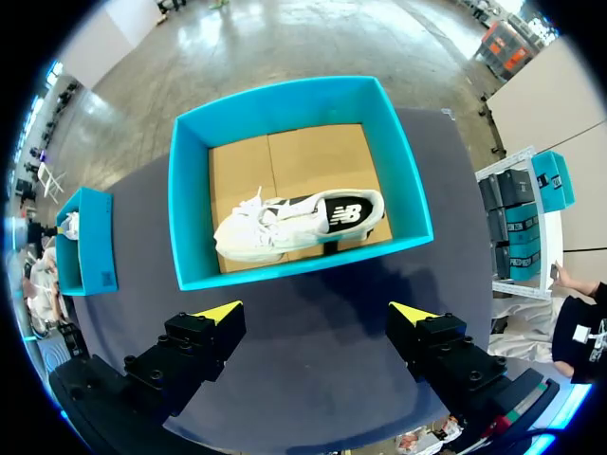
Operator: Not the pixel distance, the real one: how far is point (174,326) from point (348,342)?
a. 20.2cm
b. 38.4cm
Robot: b. 38.4cm
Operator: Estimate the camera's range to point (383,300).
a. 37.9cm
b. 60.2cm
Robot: a. 37.9cm
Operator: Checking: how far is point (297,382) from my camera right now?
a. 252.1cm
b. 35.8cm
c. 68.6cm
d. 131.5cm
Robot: b. 35.8cm
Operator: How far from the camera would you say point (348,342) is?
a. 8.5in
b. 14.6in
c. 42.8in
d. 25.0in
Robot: b. 14.6in
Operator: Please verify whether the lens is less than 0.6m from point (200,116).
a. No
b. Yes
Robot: b. Yes
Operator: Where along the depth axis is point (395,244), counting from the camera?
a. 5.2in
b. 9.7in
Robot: b. 9.7in
